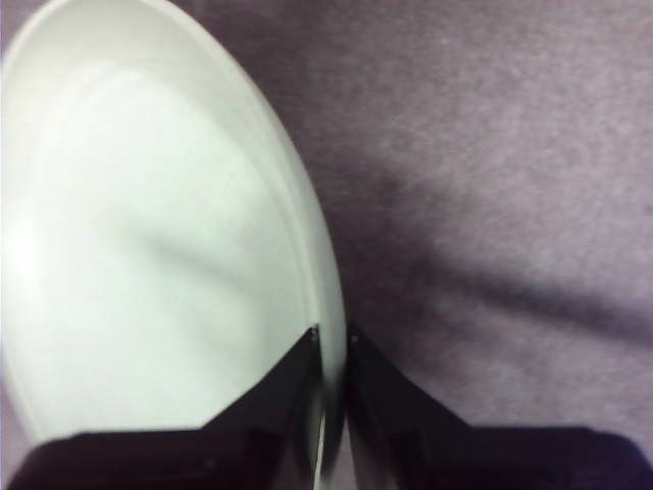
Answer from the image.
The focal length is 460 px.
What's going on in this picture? Dark gripper fingers are closed around the rim of a white plate tilted above a mottled purplish-grey surface.
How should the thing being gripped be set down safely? Keep a steady grip on the rim and lower it gently until it rests flat before letting go.
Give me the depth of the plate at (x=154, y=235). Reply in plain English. Maybe 178 millimetres.
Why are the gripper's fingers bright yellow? They aren't yellow; they're black.
